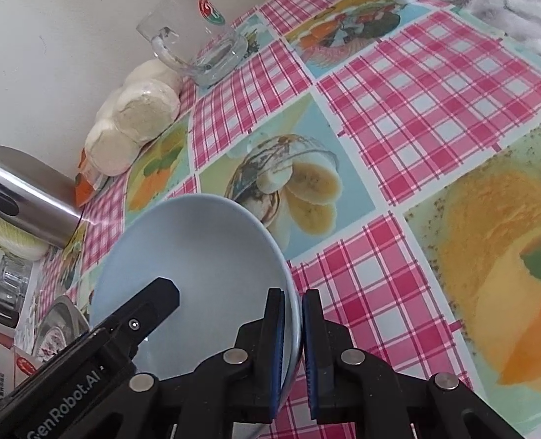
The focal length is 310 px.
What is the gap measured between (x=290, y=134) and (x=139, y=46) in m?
0.406

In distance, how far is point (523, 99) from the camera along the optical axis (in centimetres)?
10.6

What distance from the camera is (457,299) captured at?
0.328ft

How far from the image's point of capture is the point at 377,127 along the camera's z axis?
158 mm

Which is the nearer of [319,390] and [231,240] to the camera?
[319,390]

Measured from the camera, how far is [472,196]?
111 millimetres

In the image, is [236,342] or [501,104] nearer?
[236,342]

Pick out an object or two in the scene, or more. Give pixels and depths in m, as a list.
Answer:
- bowl [195,264]: 0.154 m

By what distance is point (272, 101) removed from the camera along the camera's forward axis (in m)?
0.226

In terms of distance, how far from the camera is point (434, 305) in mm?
105

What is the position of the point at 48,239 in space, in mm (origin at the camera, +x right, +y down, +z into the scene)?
(-400, 37, 439)

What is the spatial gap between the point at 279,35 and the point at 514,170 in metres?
0.272

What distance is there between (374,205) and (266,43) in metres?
0.246

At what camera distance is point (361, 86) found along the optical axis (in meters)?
0.179

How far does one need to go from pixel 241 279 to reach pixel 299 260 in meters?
0.033

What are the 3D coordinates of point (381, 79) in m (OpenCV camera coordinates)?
(0.070, -0.090, 0.171)

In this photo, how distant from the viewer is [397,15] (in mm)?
187
